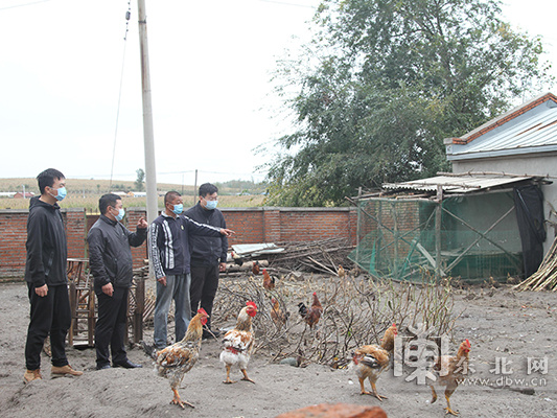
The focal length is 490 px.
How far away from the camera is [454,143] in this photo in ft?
50.7

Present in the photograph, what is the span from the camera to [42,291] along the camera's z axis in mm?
4728

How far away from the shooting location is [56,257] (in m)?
4.98

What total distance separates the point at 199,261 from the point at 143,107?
5.48 m

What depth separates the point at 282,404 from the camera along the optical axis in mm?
3860

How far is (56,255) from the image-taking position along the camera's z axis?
4982 millimetres

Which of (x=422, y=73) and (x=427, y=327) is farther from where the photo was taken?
(x=422, y=73)

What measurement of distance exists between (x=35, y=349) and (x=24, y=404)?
2.29 feet

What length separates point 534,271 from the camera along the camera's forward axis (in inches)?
476

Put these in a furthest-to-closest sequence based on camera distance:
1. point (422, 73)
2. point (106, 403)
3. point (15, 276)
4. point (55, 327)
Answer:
point (422, 73) > point (15, 276) > point (55, 327) > point (106, 403)

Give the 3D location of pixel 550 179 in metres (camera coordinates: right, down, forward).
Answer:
(6.93, -0.76, 12.58)

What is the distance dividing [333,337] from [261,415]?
10.4ft

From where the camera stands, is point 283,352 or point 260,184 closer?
point 283,352

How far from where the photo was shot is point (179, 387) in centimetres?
417

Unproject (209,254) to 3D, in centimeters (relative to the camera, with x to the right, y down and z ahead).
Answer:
(-92, 61, 655)

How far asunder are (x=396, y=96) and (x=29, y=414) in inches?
643

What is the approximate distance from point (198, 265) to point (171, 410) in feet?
9.53

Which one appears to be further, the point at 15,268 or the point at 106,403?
the point at 15,268

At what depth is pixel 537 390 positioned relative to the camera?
4.79 meters

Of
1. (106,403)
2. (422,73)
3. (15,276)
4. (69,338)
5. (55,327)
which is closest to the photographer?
(106,403)

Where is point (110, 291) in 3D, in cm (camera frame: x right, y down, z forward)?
(-177, 86, 515)

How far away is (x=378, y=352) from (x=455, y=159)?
1278 cm

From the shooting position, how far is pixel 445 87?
19.5 m
